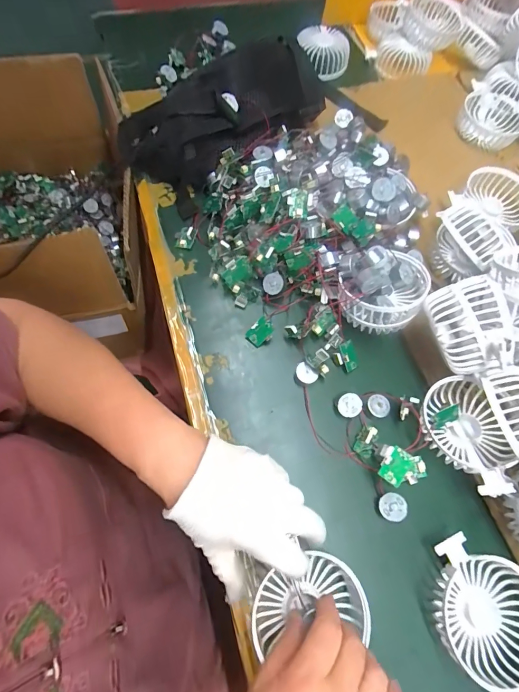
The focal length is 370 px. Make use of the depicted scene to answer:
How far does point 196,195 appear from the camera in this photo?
0.463 meters

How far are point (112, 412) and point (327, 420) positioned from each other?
203 mm

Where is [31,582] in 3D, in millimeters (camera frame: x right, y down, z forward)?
(-128, 133, 212)

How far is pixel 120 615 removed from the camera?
261 mm

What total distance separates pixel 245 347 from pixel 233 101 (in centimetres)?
30.0

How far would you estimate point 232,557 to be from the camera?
0.282 m

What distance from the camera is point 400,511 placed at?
1.080 feet

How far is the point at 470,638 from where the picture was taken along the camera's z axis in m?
0.309

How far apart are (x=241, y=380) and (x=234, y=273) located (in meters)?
0.114

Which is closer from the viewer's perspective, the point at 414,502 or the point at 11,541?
the point at 11,541

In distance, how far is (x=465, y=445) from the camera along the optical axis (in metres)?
0.352

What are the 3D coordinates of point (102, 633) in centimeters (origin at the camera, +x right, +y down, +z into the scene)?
(-10.0, 18.2, 24.1)

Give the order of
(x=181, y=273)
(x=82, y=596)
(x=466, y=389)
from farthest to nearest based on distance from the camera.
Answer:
(x=181, y=273) > (x=466, y=389) > (x=82, y=596)

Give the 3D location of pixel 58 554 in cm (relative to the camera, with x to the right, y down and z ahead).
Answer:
(-12.4, 12.8, 23.2)

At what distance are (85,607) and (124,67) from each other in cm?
67.7

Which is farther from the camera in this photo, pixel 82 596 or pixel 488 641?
pixel 488 641

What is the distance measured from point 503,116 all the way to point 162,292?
563 mm

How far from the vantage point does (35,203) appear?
65.3 cm

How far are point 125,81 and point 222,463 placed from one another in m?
0.602

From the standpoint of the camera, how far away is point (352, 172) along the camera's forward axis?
0.415m

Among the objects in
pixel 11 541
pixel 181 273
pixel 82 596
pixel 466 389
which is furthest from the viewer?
pixel 181 273

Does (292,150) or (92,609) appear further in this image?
(292,150)

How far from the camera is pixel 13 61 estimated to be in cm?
51.0
